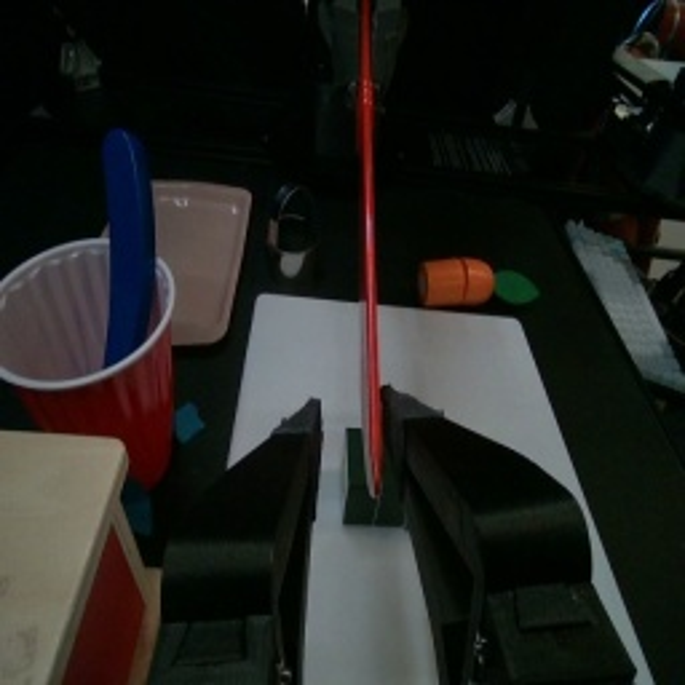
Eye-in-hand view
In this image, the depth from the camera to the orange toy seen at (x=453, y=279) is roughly 39 cm.
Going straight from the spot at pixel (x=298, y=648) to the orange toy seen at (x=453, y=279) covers 33 cm.
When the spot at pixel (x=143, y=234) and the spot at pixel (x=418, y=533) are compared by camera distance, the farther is the spot at pixel (x=143, y=234).
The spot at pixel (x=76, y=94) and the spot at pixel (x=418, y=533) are 67 cm apart.
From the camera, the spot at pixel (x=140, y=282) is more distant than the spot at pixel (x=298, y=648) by 11 cm.
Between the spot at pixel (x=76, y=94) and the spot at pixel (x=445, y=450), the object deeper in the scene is the spot at pixel (x=76, y=94).
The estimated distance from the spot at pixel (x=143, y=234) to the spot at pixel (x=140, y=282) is 2 cm.
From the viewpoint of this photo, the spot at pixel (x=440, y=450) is 10 cm away.
